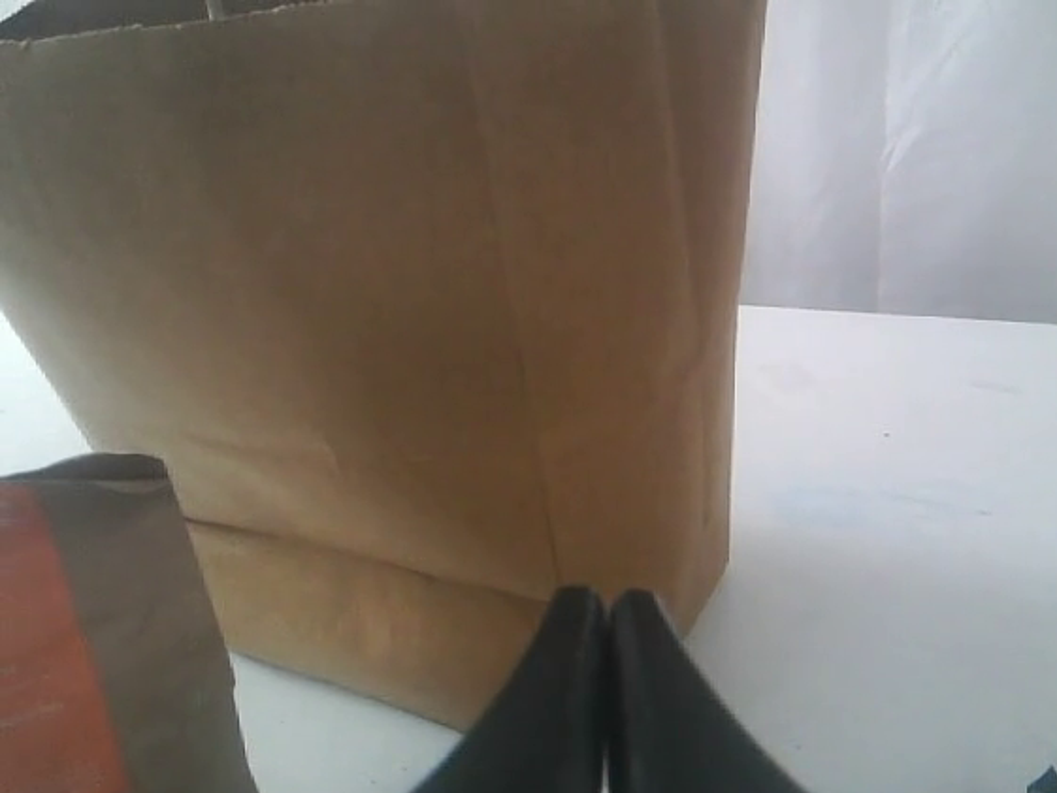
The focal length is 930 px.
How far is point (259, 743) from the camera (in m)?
0.379
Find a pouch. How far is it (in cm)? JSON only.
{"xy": [95, 716], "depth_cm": 23.2}
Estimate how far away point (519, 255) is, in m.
0.252
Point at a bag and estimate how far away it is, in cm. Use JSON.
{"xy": [379, 283], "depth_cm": 26.5}
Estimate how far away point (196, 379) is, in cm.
32.5
